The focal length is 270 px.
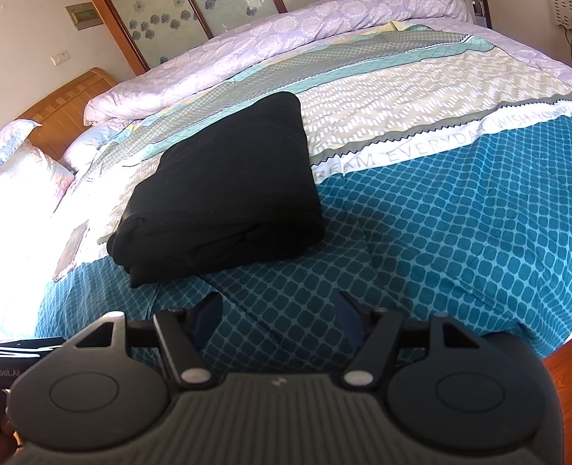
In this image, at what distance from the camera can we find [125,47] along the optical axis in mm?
1715

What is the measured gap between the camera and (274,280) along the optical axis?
20.6 cm

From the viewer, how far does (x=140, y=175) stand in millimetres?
531

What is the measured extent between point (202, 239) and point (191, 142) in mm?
152

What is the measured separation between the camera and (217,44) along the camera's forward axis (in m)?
1.177

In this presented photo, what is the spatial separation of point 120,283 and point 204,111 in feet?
1.810

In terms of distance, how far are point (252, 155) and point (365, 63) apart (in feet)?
1.554

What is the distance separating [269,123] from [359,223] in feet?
0.442

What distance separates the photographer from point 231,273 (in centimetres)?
22.5

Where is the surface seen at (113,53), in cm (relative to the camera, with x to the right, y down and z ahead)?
(-146.3, -153.4, 163.6)

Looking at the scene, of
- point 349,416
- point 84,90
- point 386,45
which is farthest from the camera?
point 84,90

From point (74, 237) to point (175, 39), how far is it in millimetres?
2161

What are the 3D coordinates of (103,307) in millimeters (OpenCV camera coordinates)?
(-206, 85, 253)

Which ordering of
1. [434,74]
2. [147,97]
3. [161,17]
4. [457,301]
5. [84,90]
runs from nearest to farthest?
[457,301]
[434,74]
[147,97]
[84,90]
[161,17]

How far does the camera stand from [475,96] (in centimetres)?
29.8

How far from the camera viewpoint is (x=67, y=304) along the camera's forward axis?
293mm

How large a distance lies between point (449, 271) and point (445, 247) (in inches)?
0.86

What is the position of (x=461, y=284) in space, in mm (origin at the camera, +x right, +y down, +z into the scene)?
(117, 34, 154)

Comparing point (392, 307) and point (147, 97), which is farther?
point (147, 97)

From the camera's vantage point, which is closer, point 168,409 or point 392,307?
point 168,409

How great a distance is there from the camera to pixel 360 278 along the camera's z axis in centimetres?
17.8

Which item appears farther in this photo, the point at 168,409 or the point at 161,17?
the point at 161,17

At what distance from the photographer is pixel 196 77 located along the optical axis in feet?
3.161
